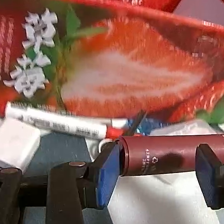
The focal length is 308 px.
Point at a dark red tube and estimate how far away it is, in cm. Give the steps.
Position in the image: (187, 154)
Opposite edges: (186, 136), (187, 171)
Apparent size = √((187 - 186)² + (171 - 136)²) = 35 px
Real size ≈ 1.9 cm
Distance from the camera = focal length × real size / apparent size = 308 × 1.9 / 35 = 16.7 cm
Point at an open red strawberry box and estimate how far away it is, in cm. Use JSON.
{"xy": [117, 63], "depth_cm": 28.5}
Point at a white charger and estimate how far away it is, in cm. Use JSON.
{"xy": [12, 143], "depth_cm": 22.6}
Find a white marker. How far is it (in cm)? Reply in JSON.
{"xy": [63, 123], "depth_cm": 28.2}
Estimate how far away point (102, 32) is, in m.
0.262
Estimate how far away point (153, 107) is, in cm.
33.2
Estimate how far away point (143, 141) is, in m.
0.154
